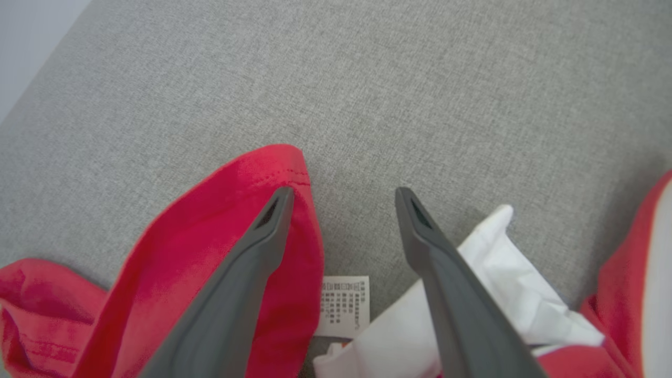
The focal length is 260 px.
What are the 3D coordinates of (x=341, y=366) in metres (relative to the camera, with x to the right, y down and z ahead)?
(0.002, 0.067, 0.090)

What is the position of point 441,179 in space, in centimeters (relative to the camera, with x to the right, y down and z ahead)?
(4.8, 0.0, 11.8)

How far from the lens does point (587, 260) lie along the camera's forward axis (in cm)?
11.1

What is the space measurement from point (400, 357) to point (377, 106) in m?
0.105

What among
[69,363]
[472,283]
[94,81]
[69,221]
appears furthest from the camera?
[94,81]

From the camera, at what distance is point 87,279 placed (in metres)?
0.128

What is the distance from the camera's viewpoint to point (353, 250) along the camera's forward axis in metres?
0.114

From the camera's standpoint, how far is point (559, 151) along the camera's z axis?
0.389 feet

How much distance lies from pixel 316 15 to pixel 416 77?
6.9 cm

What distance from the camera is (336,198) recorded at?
0.392 feet

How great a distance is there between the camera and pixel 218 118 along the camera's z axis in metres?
0.138

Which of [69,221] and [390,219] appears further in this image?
[69,221]

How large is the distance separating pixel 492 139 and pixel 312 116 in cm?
8.8

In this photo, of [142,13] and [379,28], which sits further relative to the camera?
[142,13]

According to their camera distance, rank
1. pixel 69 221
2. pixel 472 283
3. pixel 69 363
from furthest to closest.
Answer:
pixel 69 221, pixel 69 363, pixel 472 283

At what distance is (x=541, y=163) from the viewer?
4.63 inches

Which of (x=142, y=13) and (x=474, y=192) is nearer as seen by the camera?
(x=474, y=192)

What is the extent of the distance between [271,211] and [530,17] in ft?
0.545

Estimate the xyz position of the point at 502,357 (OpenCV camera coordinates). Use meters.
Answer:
(0.033, 0.036, 0.050)

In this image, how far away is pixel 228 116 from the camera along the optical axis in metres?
0.137

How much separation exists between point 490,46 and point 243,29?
13.8 cm

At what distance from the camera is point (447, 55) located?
130 millimetres

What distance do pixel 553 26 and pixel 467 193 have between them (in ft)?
0.347
